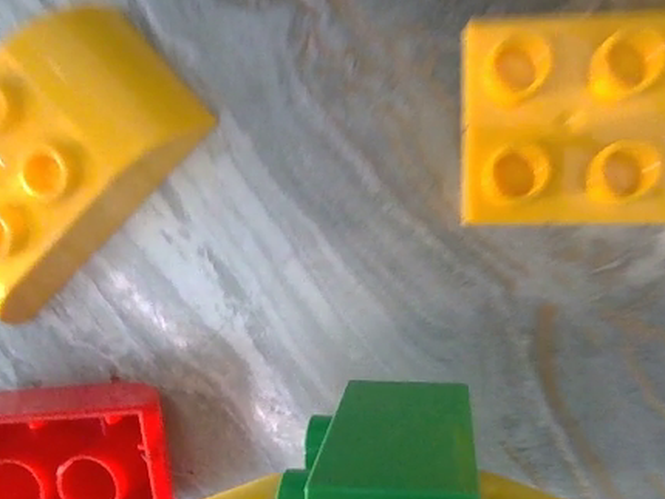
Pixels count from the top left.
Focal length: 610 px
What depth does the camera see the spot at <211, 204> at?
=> ~12.7 centimetres
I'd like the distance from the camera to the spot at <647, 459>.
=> ~11.2 centimetres
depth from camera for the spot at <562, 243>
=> ~11.2 centimetres
